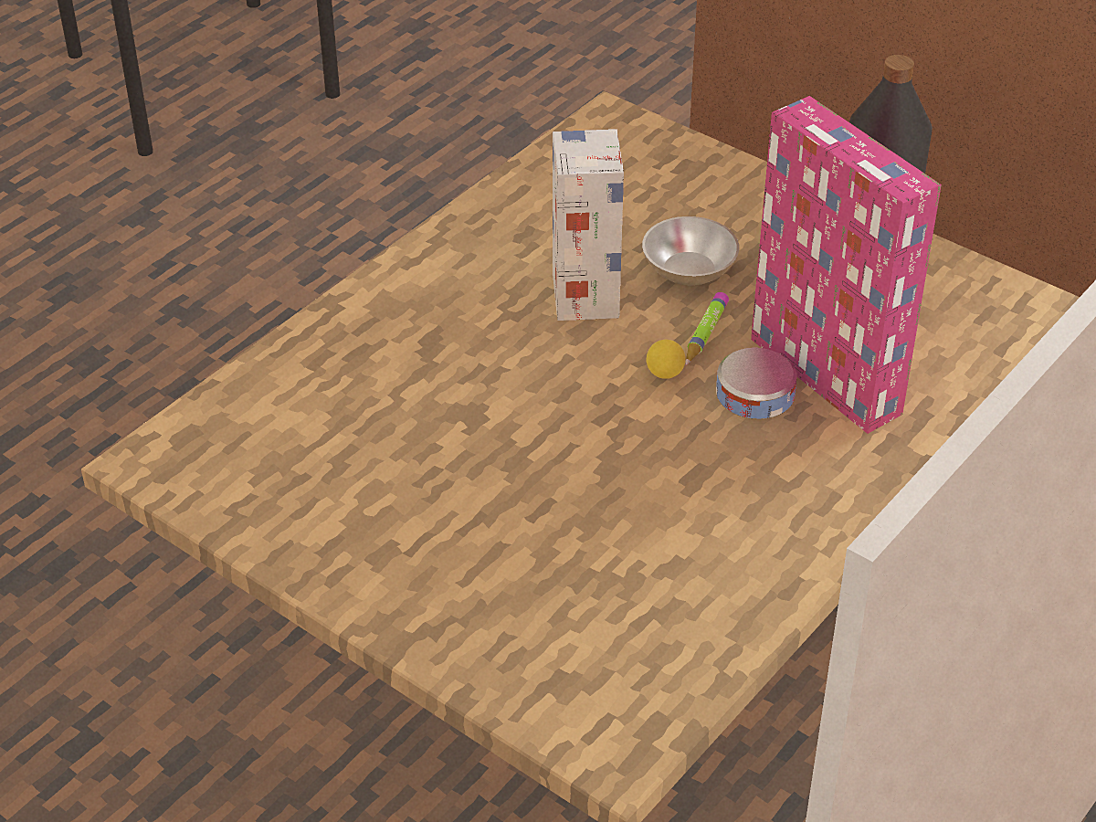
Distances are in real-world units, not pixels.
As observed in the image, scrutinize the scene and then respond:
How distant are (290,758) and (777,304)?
93.7cm

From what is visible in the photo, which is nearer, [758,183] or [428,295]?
[428,295]

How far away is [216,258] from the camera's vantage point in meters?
3.312

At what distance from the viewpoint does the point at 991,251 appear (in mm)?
2550

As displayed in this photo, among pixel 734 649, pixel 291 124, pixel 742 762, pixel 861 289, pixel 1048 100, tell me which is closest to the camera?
pixel 734 649

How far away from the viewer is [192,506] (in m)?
1.964

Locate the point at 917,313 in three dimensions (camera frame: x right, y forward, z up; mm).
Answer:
(377, 1964, 99)

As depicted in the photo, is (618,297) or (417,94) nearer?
(618,297)

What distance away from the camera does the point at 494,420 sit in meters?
2.057

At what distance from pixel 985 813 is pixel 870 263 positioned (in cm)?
56.4

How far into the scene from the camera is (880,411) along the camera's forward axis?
6.661ft

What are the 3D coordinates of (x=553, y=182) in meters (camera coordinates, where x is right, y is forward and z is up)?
(0.007, 2.121, 0.252)

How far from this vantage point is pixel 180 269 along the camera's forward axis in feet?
10.795

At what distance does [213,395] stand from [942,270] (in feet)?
2.789

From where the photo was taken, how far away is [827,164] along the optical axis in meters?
1.907

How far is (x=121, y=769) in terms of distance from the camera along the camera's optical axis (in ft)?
8.273

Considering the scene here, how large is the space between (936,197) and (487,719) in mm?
661
